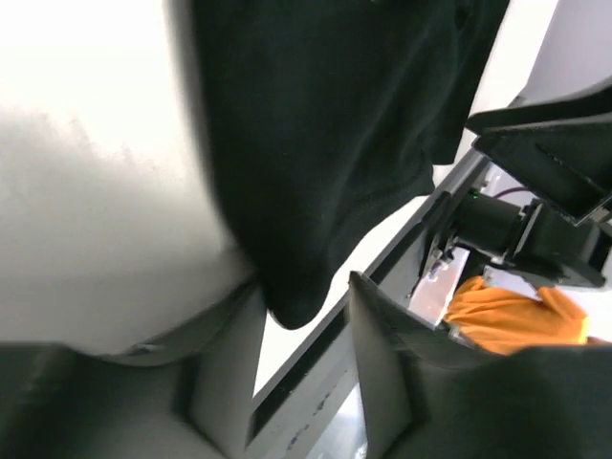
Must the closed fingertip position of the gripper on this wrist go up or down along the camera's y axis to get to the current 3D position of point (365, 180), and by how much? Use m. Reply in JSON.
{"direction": "up", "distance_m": 0.043}

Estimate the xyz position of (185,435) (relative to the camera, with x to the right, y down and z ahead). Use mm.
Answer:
(-21, 34, 63)

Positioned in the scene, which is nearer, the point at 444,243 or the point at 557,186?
the point at 557,186

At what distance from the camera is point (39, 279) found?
0.072 meters

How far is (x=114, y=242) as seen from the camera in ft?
0.268

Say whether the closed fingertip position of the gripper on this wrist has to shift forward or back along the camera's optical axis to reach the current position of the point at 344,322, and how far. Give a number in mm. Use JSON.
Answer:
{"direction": "forward", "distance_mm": 102}

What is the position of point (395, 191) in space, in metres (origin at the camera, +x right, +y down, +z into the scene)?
(0.046, -0.023, 0.199)

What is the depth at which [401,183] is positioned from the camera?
0.200m

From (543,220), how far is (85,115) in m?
0.433

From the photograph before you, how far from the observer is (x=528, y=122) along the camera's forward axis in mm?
246

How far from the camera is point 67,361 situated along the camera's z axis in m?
0.034

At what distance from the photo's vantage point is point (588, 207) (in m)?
0.231

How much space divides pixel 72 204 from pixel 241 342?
0.052 metres

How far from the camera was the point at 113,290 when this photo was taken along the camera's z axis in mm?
87

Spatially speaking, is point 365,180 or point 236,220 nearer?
point 236,220

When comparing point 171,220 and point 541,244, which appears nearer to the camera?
point 171,220

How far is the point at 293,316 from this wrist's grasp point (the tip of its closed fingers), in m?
0.019

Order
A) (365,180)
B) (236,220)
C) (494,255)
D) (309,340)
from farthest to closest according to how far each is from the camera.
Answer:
(494,255) > (309,340) > (365,180) > (236,220)

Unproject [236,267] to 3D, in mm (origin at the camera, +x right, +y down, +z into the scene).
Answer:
(-24, 10, 123)

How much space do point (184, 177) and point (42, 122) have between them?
0.032 meters

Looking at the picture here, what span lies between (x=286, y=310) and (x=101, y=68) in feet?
0.361

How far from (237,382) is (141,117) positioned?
0.213 ft

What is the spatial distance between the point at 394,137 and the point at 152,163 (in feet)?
0.417

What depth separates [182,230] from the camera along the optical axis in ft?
0.315

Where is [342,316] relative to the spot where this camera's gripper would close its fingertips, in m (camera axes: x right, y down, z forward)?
(0.024, 0.035, 0.094)

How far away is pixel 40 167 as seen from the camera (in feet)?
0.209

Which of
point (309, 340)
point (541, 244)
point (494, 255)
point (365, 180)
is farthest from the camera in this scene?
point (494, 255)
